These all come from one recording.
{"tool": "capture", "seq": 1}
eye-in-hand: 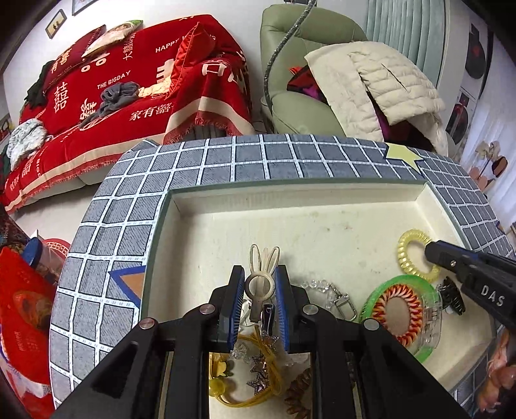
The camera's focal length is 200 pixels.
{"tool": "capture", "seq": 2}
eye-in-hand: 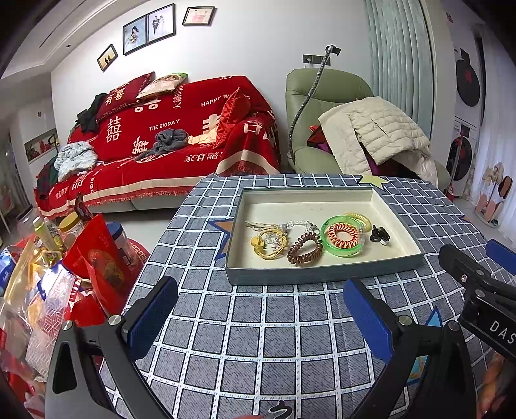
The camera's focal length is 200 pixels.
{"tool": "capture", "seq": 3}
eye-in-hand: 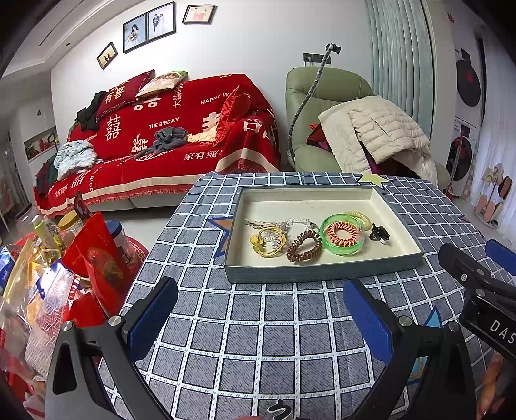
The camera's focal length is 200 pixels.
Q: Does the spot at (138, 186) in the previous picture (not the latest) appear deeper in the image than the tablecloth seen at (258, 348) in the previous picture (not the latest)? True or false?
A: true
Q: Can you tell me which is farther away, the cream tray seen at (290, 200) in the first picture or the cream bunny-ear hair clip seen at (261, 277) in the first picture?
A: Between the cream tray seen at (290, 200) in the first picture and the cream bunny-ear hair clip seen at (261, 277) in the first picture, the one lying at greater depth is the cream tray.
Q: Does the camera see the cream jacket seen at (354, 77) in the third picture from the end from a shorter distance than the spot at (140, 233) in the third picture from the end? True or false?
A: false
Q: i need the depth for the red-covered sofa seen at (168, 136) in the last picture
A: The red-covered sofa seen at (168, 136) in the last picture sits 121.0 cm from the camera.
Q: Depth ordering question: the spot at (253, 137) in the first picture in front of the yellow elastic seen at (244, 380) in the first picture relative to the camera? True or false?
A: false
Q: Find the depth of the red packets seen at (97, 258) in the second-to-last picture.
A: The range from the camera to the red packets seen at (97, 258) in the second-to-last picture is 38.1 cm.
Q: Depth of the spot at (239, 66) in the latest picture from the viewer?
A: The range from the camera to the spot at (239, 66) in the latest picture is 138.4 cm.
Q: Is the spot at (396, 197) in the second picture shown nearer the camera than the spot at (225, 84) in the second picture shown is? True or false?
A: true
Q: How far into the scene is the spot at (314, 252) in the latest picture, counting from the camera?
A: The z-distance from the camera to the spot at (314, 252) in the latest picture is 27.5 cm.
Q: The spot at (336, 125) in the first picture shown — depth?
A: The distance between the lens and the spot at (336, 125) in the first picture shown is 46.8 cm.
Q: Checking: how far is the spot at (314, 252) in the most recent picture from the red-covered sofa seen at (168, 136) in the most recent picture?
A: distance from the spot at (314, 252) in the most recent picture to the red-covered sofa seen at (168, 136) in the most recent picture is roughly 135.0 cm
